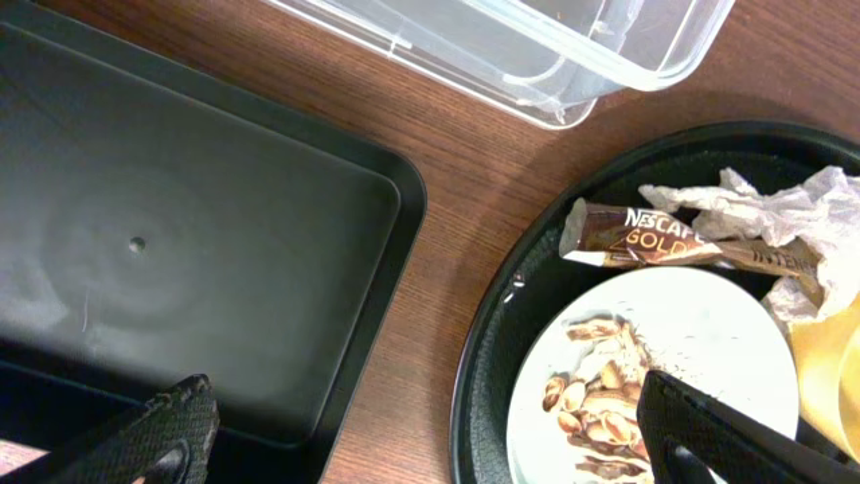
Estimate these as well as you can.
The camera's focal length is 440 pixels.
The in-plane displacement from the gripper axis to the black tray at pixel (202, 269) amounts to 5 inches to the left and 2 inches down.
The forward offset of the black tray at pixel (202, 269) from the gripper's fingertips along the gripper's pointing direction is 5 inches.
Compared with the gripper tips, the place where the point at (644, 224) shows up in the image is higher.
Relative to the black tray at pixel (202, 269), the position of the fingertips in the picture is lower.
